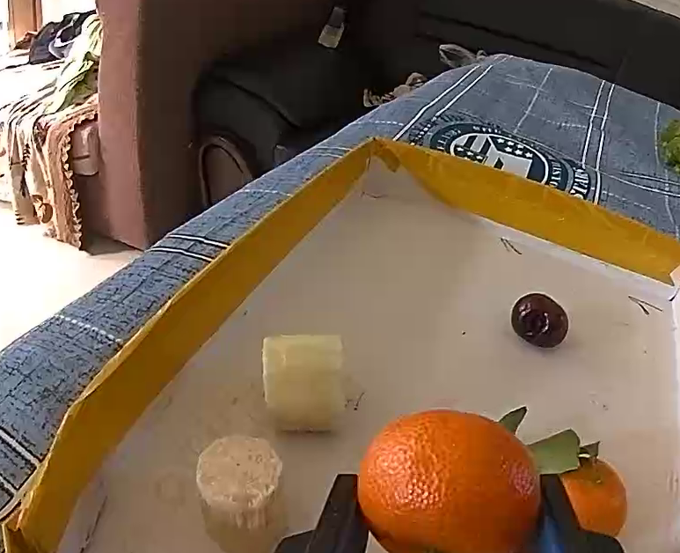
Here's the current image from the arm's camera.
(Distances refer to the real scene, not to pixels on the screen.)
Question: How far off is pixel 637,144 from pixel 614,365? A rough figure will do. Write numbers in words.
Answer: Three hundred seventy-five millimetres.

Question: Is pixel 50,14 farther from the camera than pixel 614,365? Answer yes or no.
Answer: Yes.

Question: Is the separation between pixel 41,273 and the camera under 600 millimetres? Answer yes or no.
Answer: No.

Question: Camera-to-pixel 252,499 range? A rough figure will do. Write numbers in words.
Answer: One hundred fifty-three millimetres.

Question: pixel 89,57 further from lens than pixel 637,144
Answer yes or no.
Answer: Yes.

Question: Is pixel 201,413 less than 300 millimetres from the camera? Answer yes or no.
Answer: Yes.

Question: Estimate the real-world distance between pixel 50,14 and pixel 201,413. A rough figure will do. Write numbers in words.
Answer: Three thousand three hundred twenty-five millimetres.

